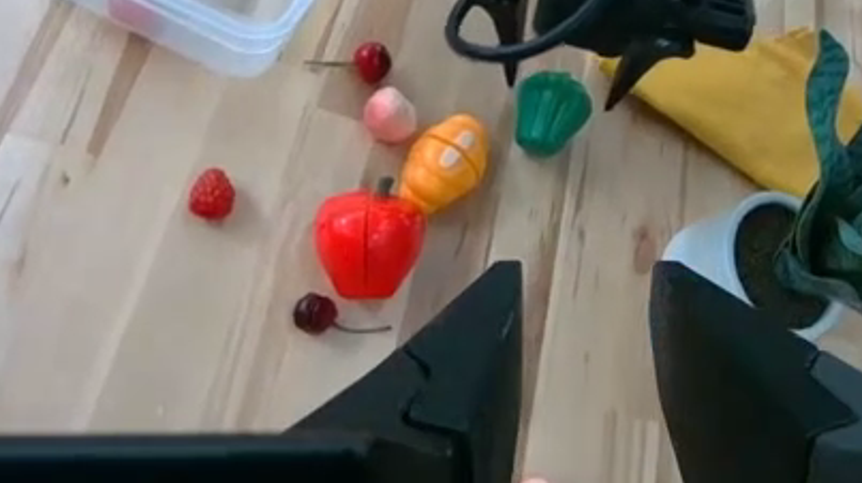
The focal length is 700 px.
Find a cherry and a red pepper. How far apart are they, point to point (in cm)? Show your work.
Cherry: at (313, 310), depth ≈ 36.5 cm
Red pepper: at (371, 225), depth ≈ 36.0 cm
Offset across the image ≈ 5.6 cm
Depth offset = 36.5 - 36.0 = 0.5 cm
Straight-line distance = √(offset across the image² + depth offset²) = √(5.6² + 0.5²) = 5.6 cm
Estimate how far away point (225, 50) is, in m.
0.361
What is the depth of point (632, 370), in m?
0.443
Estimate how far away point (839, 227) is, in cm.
35.7
